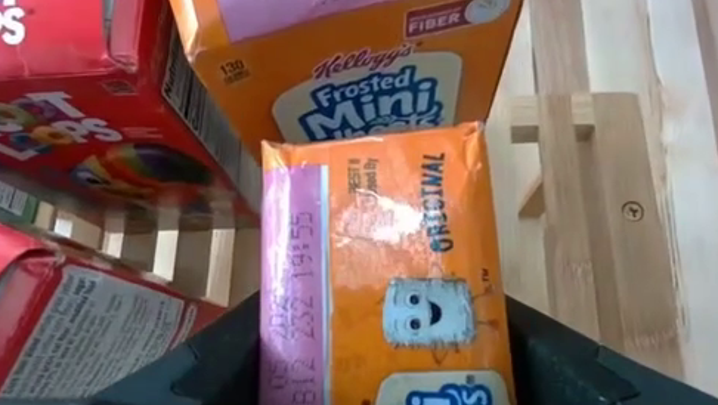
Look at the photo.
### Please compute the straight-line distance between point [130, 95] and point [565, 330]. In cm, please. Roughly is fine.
10 cm.

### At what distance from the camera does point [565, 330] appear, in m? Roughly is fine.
0.08 m.

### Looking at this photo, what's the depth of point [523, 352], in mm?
78 mm.

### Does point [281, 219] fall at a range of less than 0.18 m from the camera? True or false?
True.

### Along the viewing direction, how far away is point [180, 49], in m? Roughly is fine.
0.12 m.

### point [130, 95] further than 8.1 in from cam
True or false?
False.

